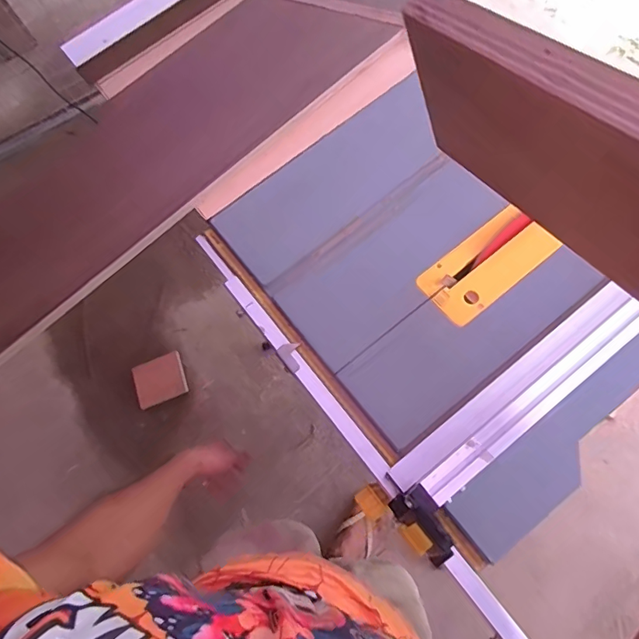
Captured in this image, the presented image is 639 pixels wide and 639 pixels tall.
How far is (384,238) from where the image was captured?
2.268ft

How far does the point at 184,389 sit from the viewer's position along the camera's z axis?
1.56 meters

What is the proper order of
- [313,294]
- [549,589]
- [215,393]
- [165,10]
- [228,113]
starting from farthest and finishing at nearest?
[215,393] → [549,589] → [165,10] → [228,113] → [313,294]

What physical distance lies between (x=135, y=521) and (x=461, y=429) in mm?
394

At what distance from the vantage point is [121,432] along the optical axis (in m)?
1.60

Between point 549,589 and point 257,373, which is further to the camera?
point 257,373

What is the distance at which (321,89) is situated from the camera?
775 mm

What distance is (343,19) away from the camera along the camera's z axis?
79.8 cm

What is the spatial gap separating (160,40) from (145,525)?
85.3cm

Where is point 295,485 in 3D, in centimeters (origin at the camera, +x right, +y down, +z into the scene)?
(-7.6, 51.9, 143.7)

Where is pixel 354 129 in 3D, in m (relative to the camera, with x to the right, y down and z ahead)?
(0.059, -0.314, 0.764)

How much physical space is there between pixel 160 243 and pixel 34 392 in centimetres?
70.7

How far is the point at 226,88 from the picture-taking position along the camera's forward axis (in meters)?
0.78

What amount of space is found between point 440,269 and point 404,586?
47.6 cm

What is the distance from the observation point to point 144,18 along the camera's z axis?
850 mm

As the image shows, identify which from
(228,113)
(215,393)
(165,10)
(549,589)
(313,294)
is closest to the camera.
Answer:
(313,294)

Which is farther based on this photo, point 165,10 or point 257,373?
point 257,373

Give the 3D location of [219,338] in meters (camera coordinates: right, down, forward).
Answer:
(-0.362, 0.069, 1.674)

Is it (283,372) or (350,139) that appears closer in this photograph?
(350,139)

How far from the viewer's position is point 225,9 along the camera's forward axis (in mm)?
906

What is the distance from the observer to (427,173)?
0.71 m

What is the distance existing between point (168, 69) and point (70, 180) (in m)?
0.27

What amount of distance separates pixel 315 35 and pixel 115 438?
1.40m
